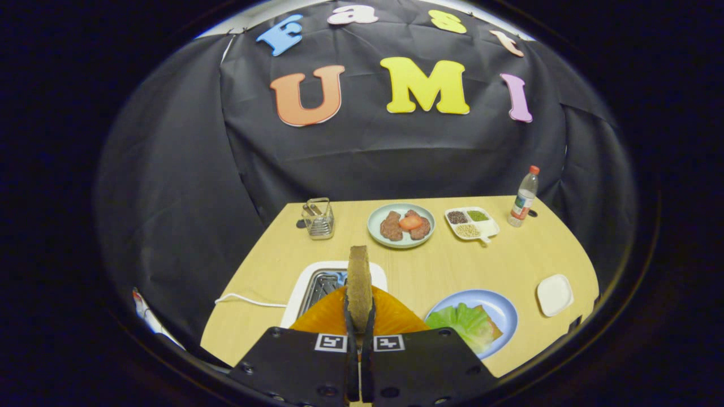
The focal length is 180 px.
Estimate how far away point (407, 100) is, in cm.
57.9
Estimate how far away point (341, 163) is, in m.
0.728
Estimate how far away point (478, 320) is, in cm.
22.0
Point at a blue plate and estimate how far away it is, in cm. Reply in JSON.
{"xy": [496, 304], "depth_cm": 24.7}
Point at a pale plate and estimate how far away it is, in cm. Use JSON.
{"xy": [400, 208], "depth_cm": 60.7}
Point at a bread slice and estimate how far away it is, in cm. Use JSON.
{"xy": [358, 269], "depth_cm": 12.4}
